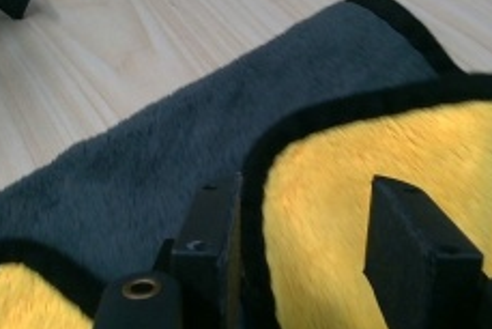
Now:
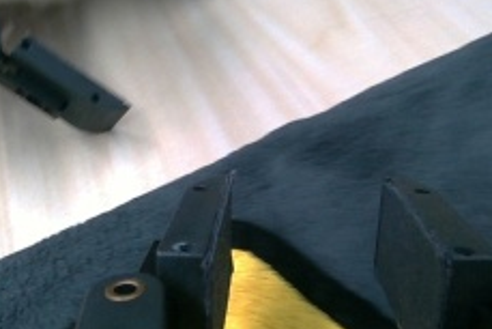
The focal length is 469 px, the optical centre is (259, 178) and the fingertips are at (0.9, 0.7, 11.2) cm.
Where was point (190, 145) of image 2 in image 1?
out of view
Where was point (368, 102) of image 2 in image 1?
[140, 118]
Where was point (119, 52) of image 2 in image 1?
out of view
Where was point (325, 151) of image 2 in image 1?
[103, 166]
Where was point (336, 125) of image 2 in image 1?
[110, 142]
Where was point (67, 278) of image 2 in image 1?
out of view
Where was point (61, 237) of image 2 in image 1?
out of view
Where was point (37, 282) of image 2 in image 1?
out of view
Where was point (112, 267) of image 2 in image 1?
out of view
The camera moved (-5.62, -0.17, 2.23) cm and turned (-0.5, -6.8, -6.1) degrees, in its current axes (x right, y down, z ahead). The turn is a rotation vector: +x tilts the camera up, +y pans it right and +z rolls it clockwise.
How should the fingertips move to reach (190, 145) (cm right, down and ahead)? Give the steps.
Same point in image 1: out of view, so can't triangulate
Depth ≈ 17.5 cm
Right of the camera = (x − centre x) × depth / focal length = (190 − 259) × 17.5 / 469 = -2.6 cm
Down from the camera = (y − centre y) × depth / focal length = (145 − 178) × 17.5 / 469 = -1.2 cm
Offset = (right, down, depth) − fingertips = (-2.6, -1.2, 17.5) − (0.9, 0.7, 11.2) = (-3.5, -1.9, 6.3) cm
Would closing now pinch that exact spot? no
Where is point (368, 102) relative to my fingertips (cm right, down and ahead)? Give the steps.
Same point in image 1: (140, 118)
Lens distortion: small
With the camera's turn undone = (140, 118) rotated by (0.5, 6.8, 6.1) degrees = (205, 106)
Disparity in x = 205 − 368 = -163 px
Pixels from centre = 205 − 259 = -54 px
Depth = (focal length × move right − pixels from centre × move ahead) / disparity = (469 × (-5.62) − (-54) × 2.23) / (-163) = (-2635.78 − (-120.42)) / (-163) = -2515.36 / (-163) = 15.4 cm
Right of the camera = (x − centre x) × depth / focal length = (368 − 259) × 15.4 / 469 = 3.6 cm
Down from the camera = (y − centre y) × depth / focal length = (102 − 178) × 15.4 / 469 = -2.5 cm
Offset = (right, down, depth) − fingertips = (3.6, -2.5, 15.4) − (0.9, 0.7, 11.2) = (2.7, -3.2, 4.2) cm
Would closing now pinch that exact spot? no
